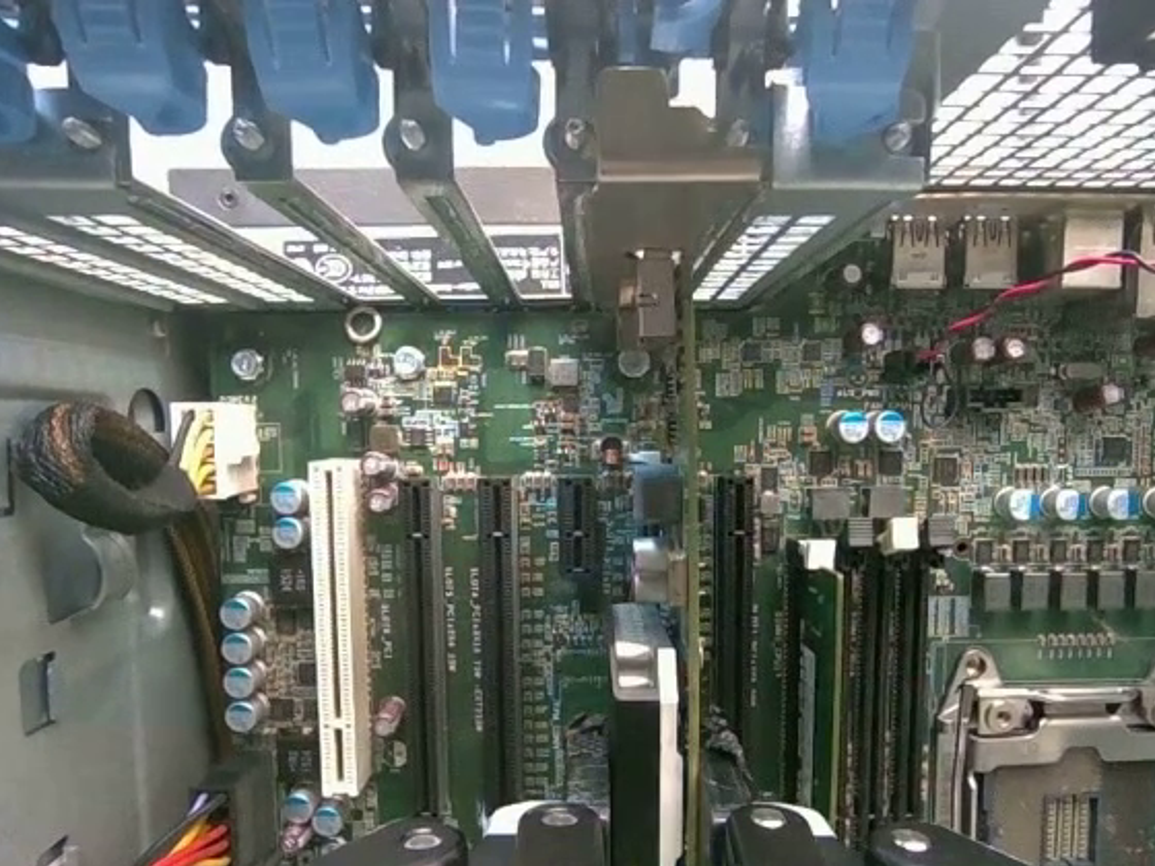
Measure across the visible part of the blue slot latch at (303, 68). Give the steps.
True size ≈ 1.3 cm
Edges: (256, 79), (371, 54)
Size in pixels = sqrt((371 - 256)^2 + (79 - 54)^2) = 118 px
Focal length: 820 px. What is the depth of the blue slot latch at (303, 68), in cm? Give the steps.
Distance = focal length * true size / size in pixels = 820 * 1.3 / 118 = 9.0 cm
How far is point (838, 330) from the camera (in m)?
0.212
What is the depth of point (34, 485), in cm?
14.8
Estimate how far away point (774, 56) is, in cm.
9.8
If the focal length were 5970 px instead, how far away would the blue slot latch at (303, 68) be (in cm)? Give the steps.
Distance = focal length * true size / size in pixels = 5970 * 1.3 / 118 = 65.8 cm
